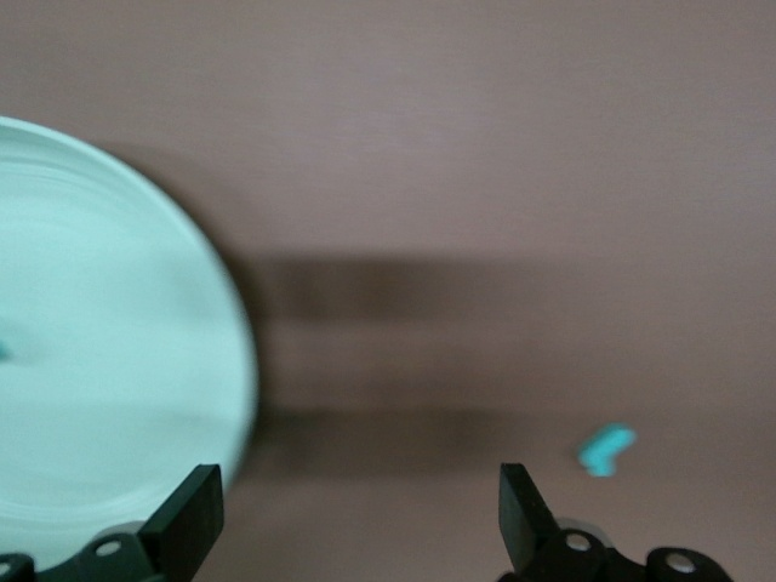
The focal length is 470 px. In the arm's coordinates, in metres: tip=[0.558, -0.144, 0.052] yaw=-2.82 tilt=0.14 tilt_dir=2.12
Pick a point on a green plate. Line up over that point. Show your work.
Green plate: pixel (127, 363)
Going straight down, the gripper lands at: (365, 397)
Offset right in the image ≈ -0.106 m
Offset up in the image ≈ 0.023 m
Image right, in the arm's axes = (cos(yaw), sin(yaw)) = (cos(-2.82), sin(-2.82)) = (-0.949, -0.316)
Image up, in the arm's axes = (-sin(yaw), cos(yaw)) = (0.316, -0.949)
Move = offset right × image right + offset up × image up = -0.106 × (-0.949, -0.316) + 0.023 × (0.316, -0.949) = (0.108, 0.012) m
Target = tip + move = (0.558, -0.144) + (0.108, 0.012) = (0.666, -0.132) m
Length of the move = √(0.108² + 0.012²) = 0.109 m
Lined up before moving (within 0.02 m)? 0.109 ≥ 0.02, so no
